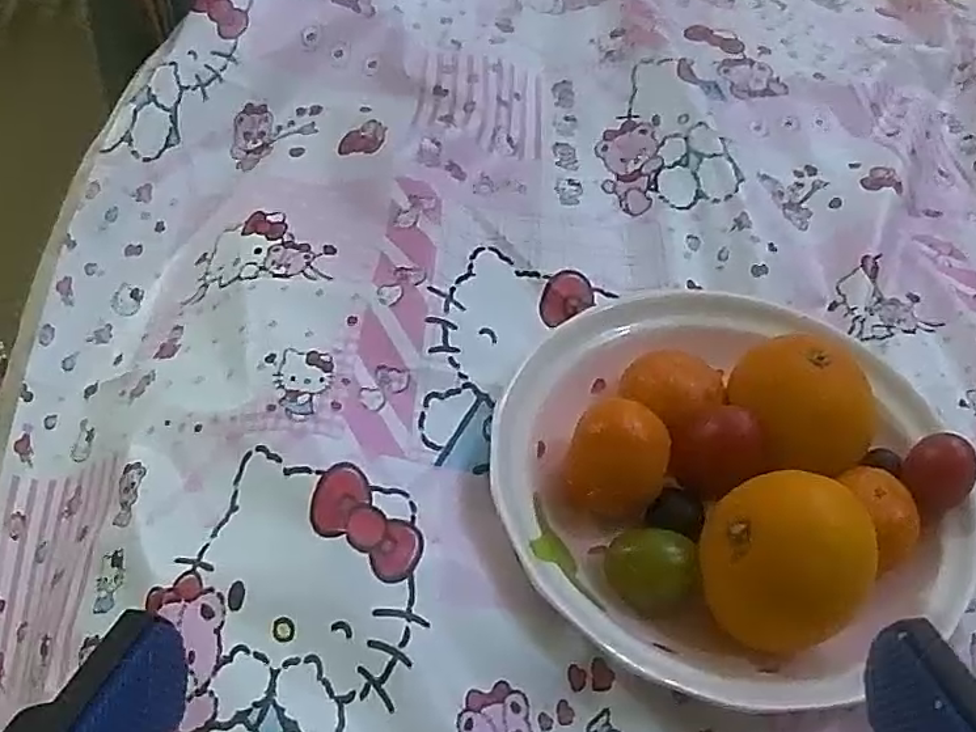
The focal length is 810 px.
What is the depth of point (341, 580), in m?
0.251
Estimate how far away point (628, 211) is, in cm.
42.7
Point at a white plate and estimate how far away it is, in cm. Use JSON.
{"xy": [540, 389], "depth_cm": 32.3}
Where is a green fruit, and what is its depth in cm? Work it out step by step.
Position in the image: (650, 570)
Opposite edges: (649, 529), (649, 618)
Size in pixels = 618 − 529 = 89 px
Physical size ≈ 3.1 cm
Distance from the camera = focal length × physical size ÷ size in pixels = 810 × 3.1 ÷ 89 = 28.2 cm
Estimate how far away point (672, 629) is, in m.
0.269
